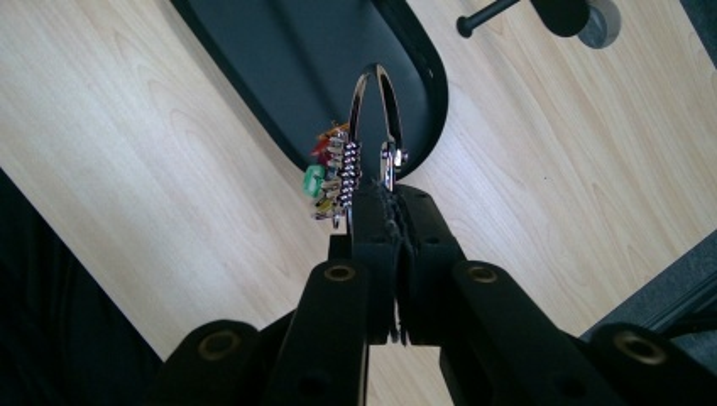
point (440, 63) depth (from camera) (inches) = 13
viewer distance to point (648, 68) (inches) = 14
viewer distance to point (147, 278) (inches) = 13
